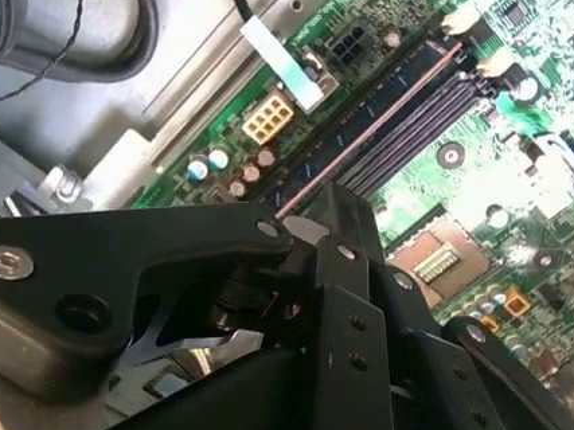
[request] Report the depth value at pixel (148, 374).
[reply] around 0.291 m
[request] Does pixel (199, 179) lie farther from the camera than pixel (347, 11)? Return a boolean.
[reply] true
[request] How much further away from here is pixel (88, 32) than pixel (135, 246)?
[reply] around 0.126 m
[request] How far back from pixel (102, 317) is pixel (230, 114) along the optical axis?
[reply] around 0.140 m
